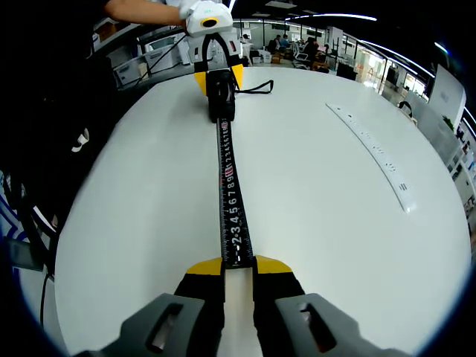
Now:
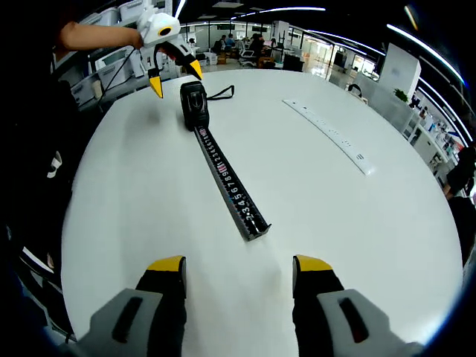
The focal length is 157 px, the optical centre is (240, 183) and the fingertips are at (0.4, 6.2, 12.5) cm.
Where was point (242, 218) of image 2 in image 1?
[227, 239]
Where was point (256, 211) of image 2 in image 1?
[246, 235]
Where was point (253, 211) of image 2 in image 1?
[243, 234]
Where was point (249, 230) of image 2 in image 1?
[228, 256]
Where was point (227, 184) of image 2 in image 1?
[228, 192]
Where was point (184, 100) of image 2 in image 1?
[208, 88]
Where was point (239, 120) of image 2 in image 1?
[272, 117]
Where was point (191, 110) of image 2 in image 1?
[215, 99]
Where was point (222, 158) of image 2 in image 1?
[232, 159]
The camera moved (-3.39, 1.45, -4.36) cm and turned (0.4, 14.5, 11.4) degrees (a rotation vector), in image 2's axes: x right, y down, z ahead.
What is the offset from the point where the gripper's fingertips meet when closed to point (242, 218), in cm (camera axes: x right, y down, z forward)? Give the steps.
Match in image 1: (227, 239)
Lens distortion: small
Without the rotation = (227, 239) rotated by (-0.4, -14.5, -11.4) degrees = (198, 248)
Disparity in x = 198 − 242 = -44 px
Pixels from centre = 198 − 240 = -42 px
Depth = (focal length × move right − pixels from centre × move ahead) / disparity = (157 × (-3.39) − (-42) × (-4.36)) / (-44) = (-532.23 − 183.12) / (-44) = -715.35 / (-44) = 16.3 cm
Right of the camera = (x − centre x) × depth / focal length = (242 − 240) × 16.3 / 157 = 0.2 cm
Down from the camera = (y − centre y) × depth / focal length = (218 − 183) × 16.3 / 157 = 3.6 cm
Offset = (right, down, depth) − fingertips = (0.2, 3.6, 16.3) − (0.4, 6.2, 12.5) = (-0.2, -2.6, 3.8) cm
Between the fingers? no
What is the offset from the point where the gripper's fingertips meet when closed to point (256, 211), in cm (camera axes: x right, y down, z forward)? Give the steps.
Match in image 1: (246, 235)
Lens distortion: small
Without the rotation = (246, 235) rotated by (-0.4, -14.5, -11.4) degrees = (217, 239)
Disparity in x = 217 − 256 = -39 px
Pixels from centre = 217 − 240 = -23 px
Depth = (focal length × move right − pixels from centre × move ahead) / disparity = (157 × (-3.39) − (-23) × (-4.36)) / (-39) = (-532.23 − 100.28) / (-39) = -632.51 / (-39) = 16.2 cm
Right of the camera = (x − centre x) × depth / focal length = (256 − 240) × 16.2 / 157 = 1.7 cm
Down from the camera = (y − centre y) × depth / focal length = (211 − 183) × 16.2 / 157 = 2.9 cm
Offset = (right, down, depth) − fingertips = (1.7, 2.9, 16.2) − (0.4, 6.2, 12.5) = (1.3, -3.3, 3.7) cm
Between the fingers? no
